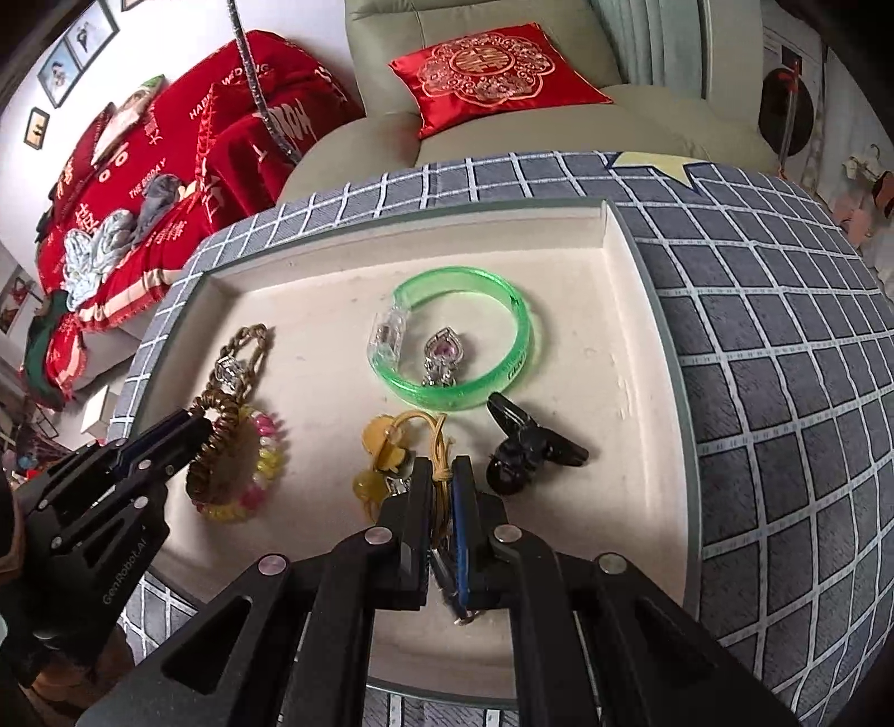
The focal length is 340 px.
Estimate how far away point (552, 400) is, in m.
0.14
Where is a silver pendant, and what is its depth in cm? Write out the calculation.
Pixel: (443, 352)
Opposite edges: (424, 356), (462, 357)
Size in pixels = √((462 − 424)² + (357 − 356)²) = 38 px
True size ≈ 1.7 cm
Depth = focal length × true size ÷ size in pixels = 340 × 1.7 ÷ 38 = 15.2 cm
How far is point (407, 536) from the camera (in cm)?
8.0
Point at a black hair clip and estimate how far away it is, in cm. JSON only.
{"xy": [525, 444], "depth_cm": 11.4}
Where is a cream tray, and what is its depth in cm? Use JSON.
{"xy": [631, 358], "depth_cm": 13.7}
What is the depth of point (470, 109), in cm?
51.3
